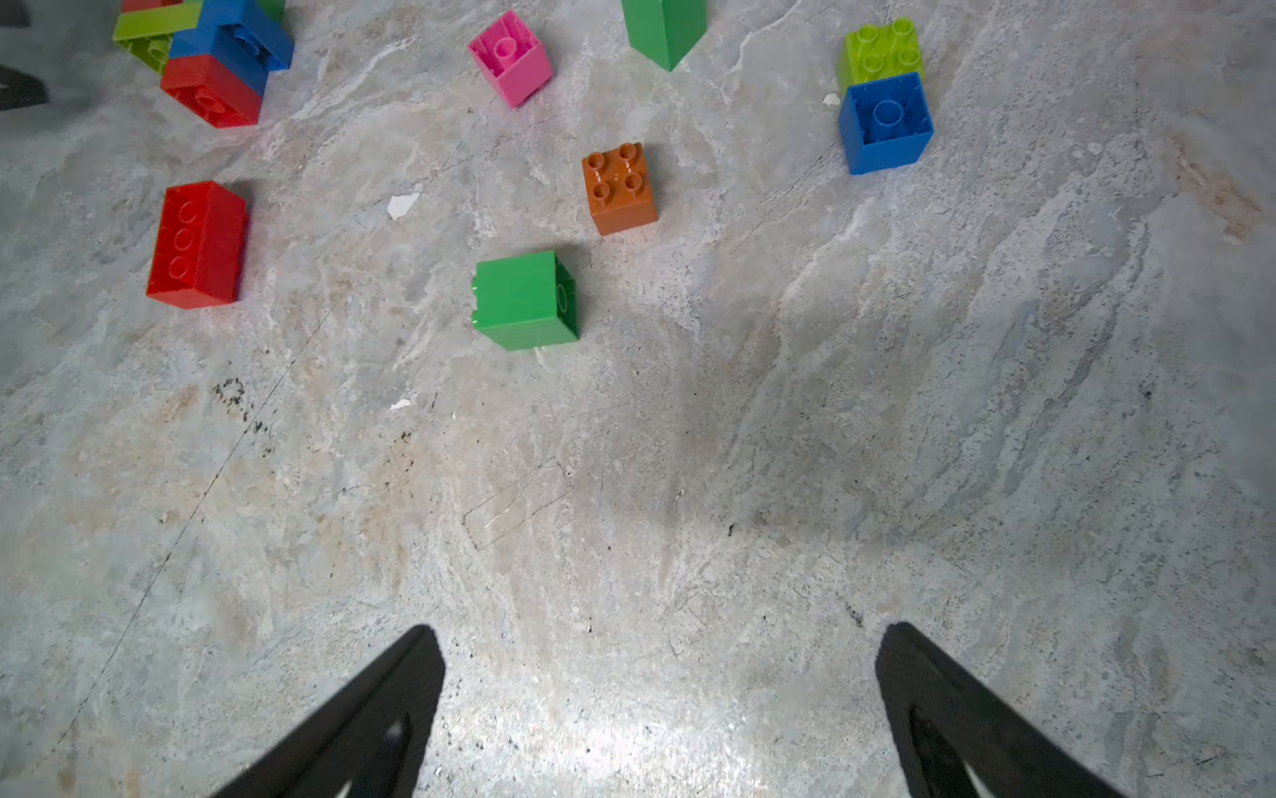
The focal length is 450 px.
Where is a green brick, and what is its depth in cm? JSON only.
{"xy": [525, 289], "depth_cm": 20.7}
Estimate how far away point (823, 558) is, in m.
0.197
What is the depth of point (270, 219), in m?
0.272
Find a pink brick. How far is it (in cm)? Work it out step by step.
Location: (512, 56)
Edge pixels: (488, 80), (537, 39)
Size in pixels = sqrt((537 - 488)**2 + (80 - 39)**2) = 64 px
Real size ~ 3.5 cm
Depth = focal length * real size / size in pixels = 450 * 3.5 / 64 = 24.6 cm
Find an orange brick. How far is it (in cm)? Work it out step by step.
Location: (622, 206)
Edge pixels: (587, 195), (649, 182)
Size in pixels = sqrt((649 - 587)**2 + (195 - 182)**2) = 63 px
Real size ~ 3.2 cm
Depth = focal length * real size / size in pixels = 450 * 3.2 / 63 = 22.9 cm
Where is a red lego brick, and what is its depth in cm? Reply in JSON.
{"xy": [206, 214], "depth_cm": 25.3}
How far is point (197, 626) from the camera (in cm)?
22.1
